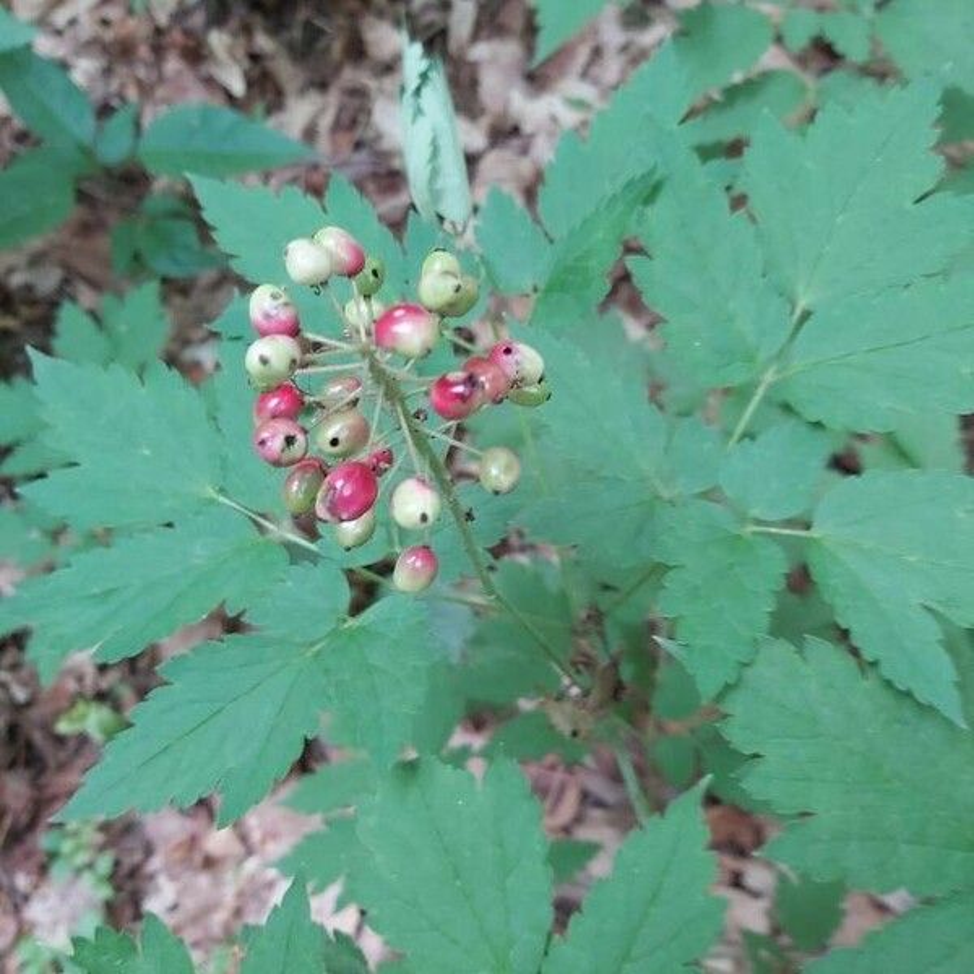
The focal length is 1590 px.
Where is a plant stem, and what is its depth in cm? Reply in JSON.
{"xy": [456, 512], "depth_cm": 25.1}
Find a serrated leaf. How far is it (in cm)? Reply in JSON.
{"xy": [708, 278], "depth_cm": 27.4}
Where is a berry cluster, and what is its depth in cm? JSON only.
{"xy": [369, 370], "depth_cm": 23.3}
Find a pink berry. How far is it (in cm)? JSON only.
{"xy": [408, 330], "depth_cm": 21.9}
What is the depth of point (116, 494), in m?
0.27
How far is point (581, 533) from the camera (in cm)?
27.9
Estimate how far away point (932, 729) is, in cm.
25.2
